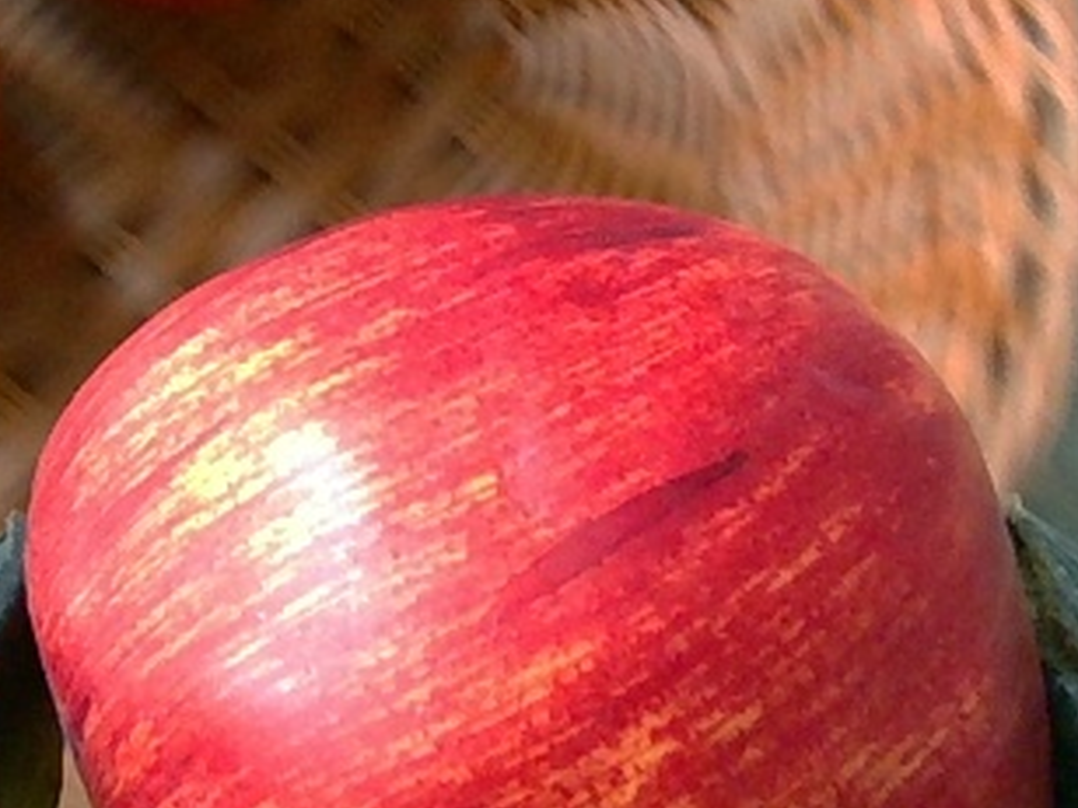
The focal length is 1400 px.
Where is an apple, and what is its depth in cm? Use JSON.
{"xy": [530, 617], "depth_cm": 6.8}
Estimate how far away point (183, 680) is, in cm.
7.3
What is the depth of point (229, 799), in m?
0.07
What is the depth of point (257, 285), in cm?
8.5
